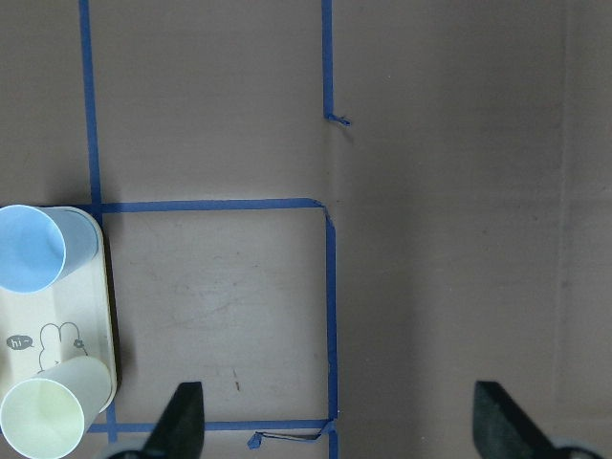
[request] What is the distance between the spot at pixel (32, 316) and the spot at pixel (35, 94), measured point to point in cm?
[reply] about 23.1cm
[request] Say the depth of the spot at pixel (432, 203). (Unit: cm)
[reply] about 45.7cm
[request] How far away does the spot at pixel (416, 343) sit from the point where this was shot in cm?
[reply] about 47.2cm
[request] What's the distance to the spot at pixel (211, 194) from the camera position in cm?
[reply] about 45.7cm
